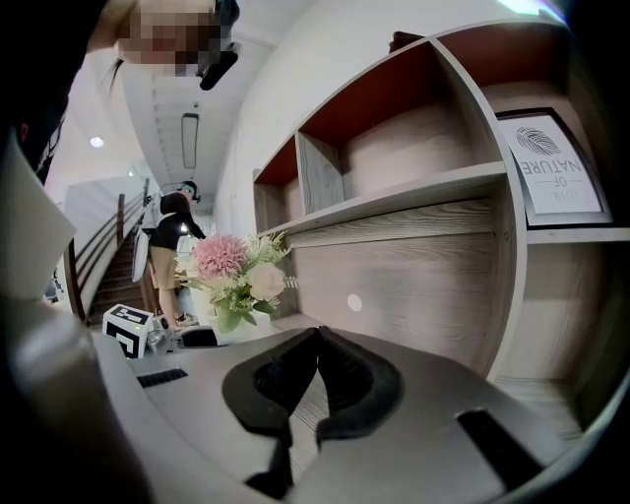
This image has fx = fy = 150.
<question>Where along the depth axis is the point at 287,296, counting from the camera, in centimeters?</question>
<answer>59.5 cm.</answer>
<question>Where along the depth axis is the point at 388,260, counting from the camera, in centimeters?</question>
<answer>28.8 cm.</answer>
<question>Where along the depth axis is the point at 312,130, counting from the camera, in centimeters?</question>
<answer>27.9 cm.</answer>
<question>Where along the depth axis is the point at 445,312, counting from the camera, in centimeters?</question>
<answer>20.4 cm.</answer>
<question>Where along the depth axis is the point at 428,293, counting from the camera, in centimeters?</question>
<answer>22.9 cm.</answer>
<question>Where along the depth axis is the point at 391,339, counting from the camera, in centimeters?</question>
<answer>29.1 cm.</answer>
